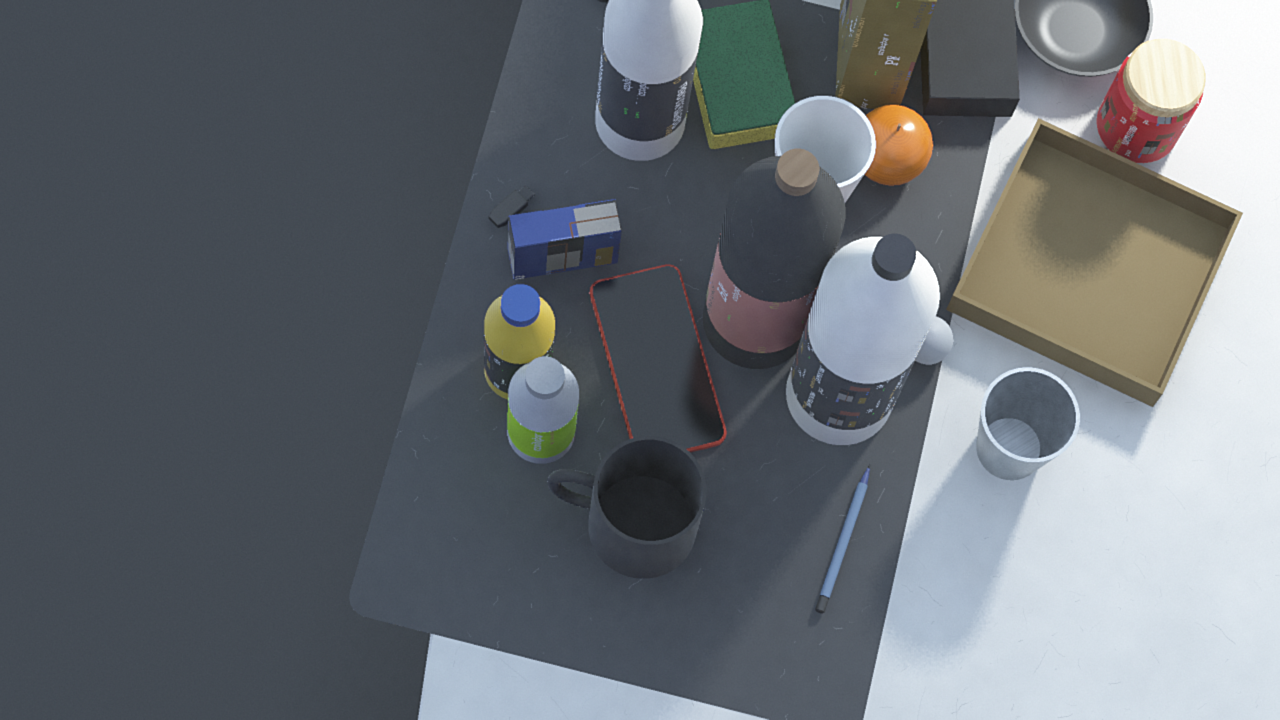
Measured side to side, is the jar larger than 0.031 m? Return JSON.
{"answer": true}
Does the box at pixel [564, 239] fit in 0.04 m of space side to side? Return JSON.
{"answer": false}
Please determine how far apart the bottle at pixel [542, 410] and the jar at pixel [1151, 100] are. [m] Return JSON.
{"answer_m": 0.56}
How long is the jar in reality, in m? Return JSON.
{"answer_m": 0.11}
